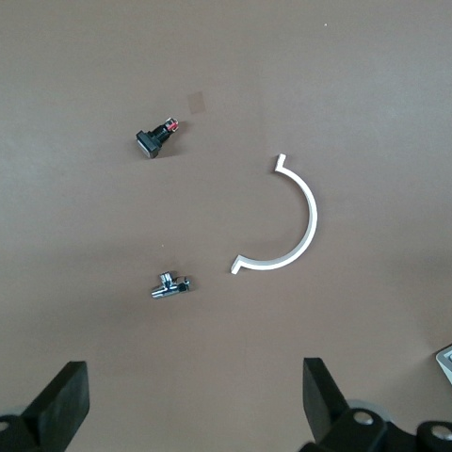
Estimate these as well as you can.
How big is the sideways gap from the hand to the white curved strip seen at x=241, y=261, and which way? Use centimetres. right 4.2 cm
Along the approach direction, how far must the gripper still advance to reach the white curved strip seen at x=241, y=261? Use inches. approx. 15.7 in
